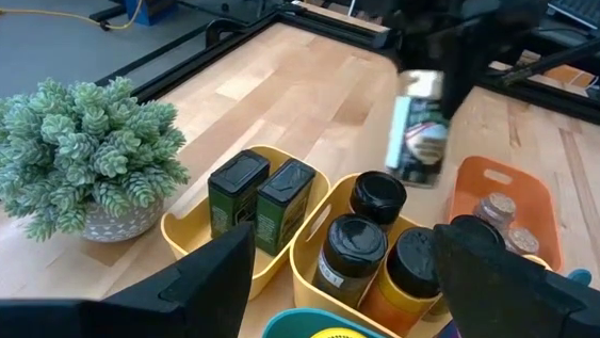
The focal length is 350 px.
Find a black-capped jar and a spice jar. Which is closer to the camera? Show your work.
Black-capped jar: at (379, 193), depth ≈ 28.2 cm
Spice jar: at (356, 244), depth ≈ 24.2 cm
Compare the depths: 24.2 < 28.2
Closer to the camera: spice jar
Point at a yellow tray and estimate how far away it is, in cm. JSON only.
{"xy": [185, 230], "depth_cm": 32.4}
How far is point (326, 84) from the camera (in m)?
0.620
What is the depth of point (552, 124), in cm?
65.1
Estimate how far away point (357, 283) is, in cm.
25.3
